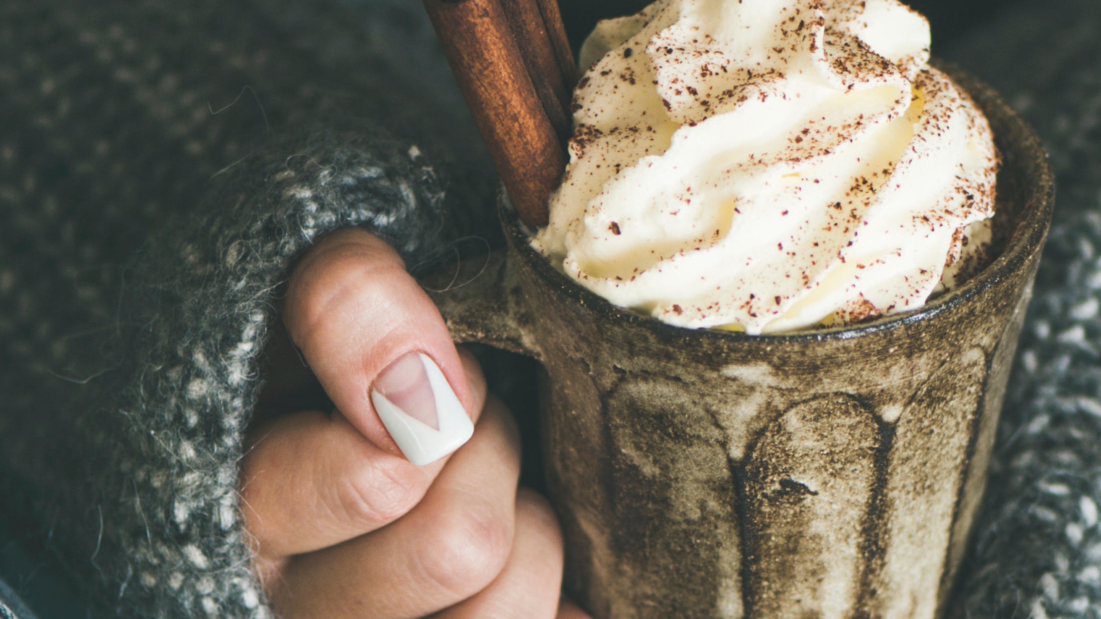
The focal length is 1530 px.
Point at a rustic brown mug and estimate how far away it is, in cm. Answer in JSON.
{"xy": [767, 489], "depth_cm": 23.6}
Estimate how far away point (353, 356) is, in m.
0.240
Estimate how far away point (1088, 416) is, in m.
0.309
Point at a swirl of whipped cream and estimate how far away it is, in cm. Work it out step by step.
Position in the image: (771, 154)
Edges: (574, 151), (997, 159)
Apparent size = √((997 - 574)² + (159 - 151)²) = 423 px
Real size ≈ 6.5 cm
Depth = focal length × real size / apparent size = 1530 × 6.5 / 423 = 23.5 cm
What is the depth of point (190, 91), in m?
0.320
